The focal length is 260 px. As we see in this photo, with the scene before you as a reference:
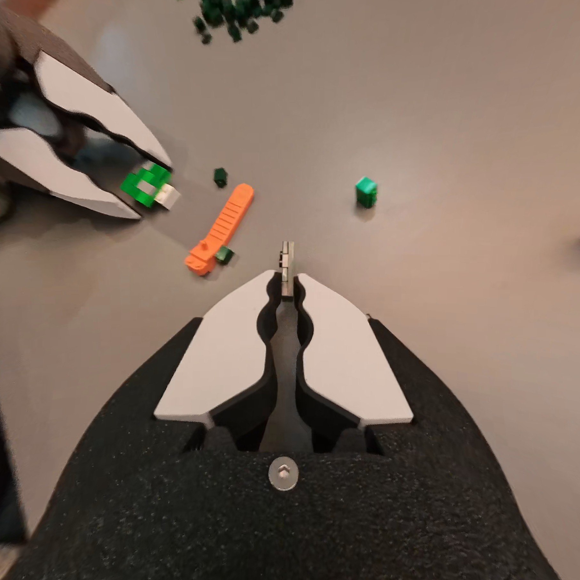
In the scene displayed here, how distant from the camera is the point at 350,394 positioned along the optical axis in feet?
0.224

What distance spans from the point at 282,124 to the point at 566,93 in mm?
169

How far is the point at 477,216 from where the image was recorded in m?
0.146

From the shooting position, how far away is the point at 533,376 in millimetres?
121

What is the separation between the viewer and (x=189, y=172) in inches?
8.45

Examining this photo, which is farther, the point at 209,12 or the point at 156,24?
the point at 156,24

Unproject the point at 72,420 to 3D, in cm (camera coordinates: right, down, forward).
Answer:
(-16.1, 9.7, 18.7)

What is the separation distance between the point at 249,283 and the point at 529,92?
0.198 metres

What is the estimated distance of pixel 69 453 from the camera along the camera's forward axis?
7.13 inches

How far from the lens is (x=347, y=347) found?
0.272 feet

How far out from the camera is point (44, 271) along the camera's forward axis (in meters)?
0.235

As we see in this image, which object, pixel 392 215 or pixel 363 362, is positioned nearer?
pixel 363 362

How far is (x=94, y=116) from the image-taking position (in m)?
0.186

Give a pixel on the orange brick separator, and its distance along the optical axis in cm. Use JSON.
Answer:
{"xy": [224, 228], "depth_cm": 18.5}

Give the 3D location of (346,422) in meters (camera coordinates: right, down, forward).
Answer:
(0.014, 0.033, 0.064)

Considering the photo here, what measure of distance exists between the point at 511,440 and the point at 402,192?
0.456 ft

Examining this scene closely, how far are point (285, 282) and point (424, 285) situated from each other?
3.04 inches

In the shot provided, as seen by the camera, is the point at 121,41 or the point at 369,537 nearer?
the point at 369,537
